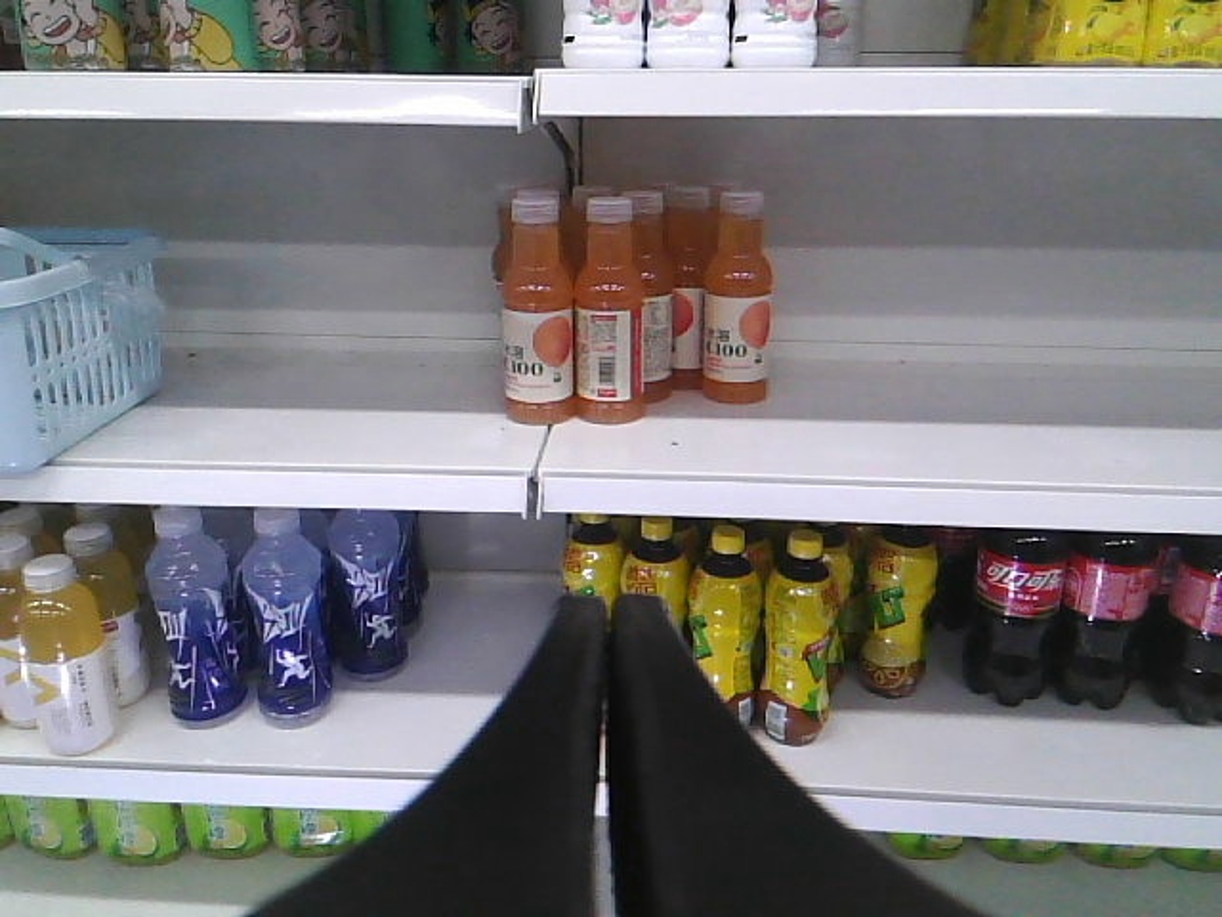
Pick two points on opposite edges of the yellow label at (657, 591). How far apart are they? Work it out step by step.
Actual size ≈ 6.2 cm
Edge pixels: (621, 591), (686, 591)
Size in pixels = 686 - 621 = 65 px
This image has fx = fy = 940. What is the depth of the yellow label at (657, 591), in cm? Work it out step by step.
Depth = focal length * actual size / size in pixels = 940 * 6.2 / 65 = 89.7 cm
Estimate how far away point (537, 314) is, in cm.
81.6
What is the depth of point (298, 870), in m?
1.083
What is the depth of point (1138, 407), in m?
0.895
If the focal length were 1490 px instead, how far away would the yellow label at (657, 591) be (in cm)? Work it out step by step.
Depth = focal length * actual size / size in pixels = 1490 * 6.2 / 65 = 142.1 cm
